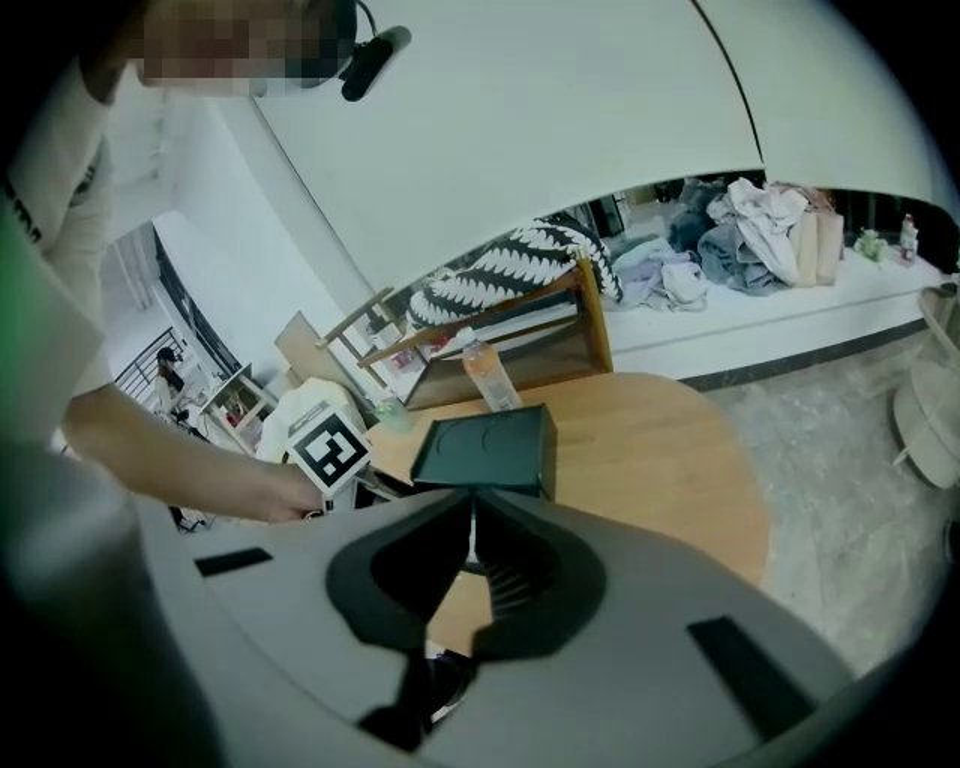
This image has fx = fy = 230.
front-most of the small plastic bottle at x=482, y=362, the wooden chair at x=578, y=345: The small plastic bottle
